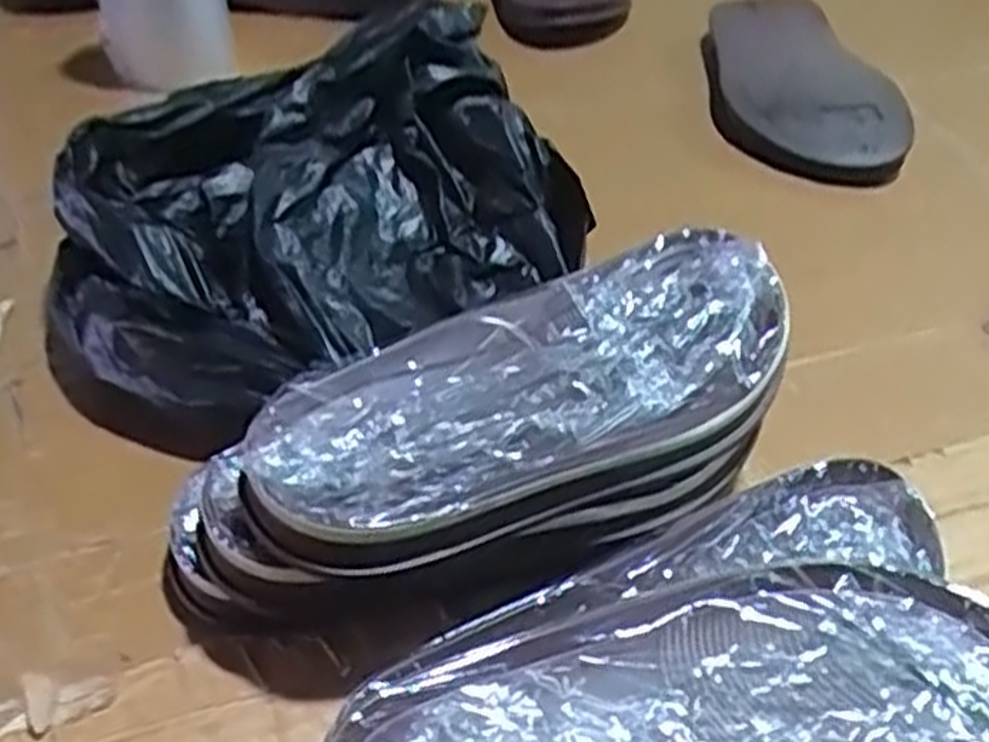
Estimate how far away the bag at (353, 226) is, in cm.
41.2
